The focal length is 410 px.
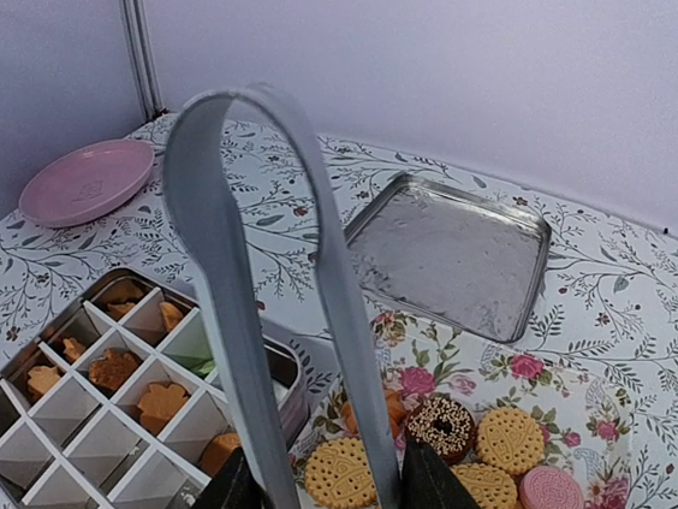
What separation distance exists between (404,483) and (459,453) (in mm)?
160

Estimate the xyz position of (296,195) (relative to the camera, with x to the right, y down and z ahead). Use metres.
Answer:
(-0.048, -0.066, 0.455)

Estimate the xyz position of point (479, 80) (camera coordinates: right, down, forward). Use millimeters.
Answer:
(171, -211, 448)

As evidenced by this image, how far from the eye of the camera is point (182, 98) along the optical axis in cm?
67.4

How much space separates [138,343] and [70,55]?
557 millimetres

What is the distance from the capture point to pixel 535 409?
0.831 ft

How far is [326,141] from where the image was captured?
0.557m

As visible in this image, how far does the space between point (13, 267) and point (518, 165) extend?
631 mm

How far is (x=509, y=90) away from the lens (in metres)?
0.439

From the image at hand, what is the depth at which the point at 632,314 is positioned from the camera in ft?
1.036

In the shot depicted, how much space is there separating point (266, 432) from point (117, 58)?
75.6 cm

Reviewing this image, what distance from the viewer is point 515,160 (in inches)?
19.20

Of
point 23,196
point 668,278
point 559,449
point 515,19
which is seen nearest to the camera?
point 559,449

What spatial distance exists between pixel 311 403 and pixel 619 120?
1.488 ft

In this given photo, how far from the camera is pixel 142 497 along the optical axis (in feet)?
0.594

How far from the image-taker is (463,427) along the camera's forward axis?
0.755 feet

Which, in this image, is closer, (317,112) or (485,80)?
(485,80)

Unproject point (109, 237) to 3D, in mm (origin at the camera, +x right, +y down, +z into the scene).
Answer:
(-253, -18, 405)

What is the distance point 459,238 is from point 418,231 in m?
0.041

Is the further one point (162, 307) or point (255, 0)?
point (255, 0)

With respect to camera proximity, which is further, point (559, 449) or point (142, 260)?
point (142, 260)

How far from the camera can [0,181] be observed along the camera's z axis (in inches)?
18.39

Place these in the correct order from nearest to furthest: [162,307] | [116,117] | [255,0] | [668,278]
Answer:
[162,307]
[668,278]
[255,0]
[116,117]
